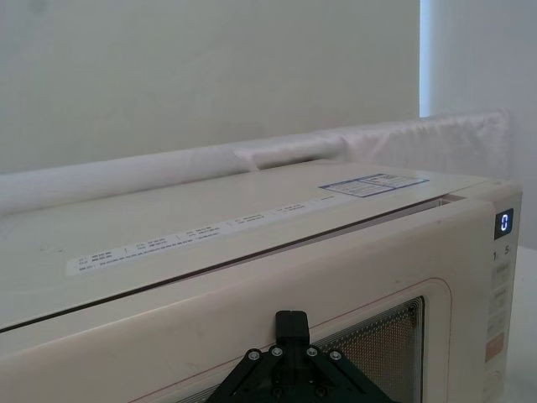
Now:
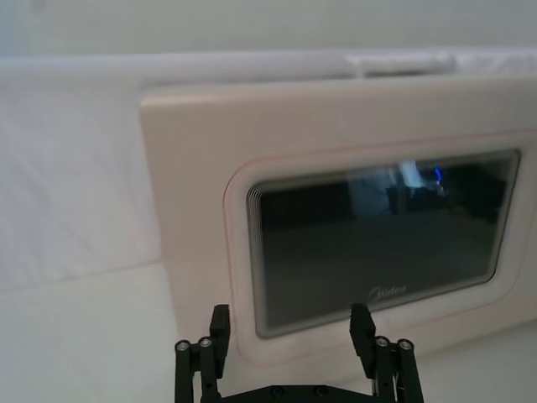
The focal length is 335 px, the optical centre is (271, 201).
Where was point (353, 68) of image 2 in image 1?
[245, 162]
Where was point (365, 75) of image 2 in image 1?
[259, 167]
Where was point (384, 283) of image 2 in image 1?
out of view
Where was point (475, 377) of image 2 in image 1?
out of view
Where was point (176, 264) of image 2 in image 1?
out of view
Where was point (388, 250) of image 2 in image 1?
out of view
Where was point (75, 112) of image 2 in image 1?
out of view
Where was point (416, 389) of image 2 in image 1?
on the gripper
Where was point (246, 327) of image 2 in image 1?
out of view
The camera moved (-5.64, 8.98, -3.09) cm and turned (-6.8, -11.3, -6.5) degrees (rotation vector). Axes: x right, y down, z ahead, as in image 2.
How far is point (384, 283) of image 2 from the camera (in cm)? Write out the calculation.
Match in image 1: out of view, so can't triangulate
Depth ~ 27.1 cm
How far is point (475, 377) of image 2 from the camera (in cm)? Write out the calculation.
Match in image 1: out of view, so can't triangulate
Depth ~ 29.1 cm
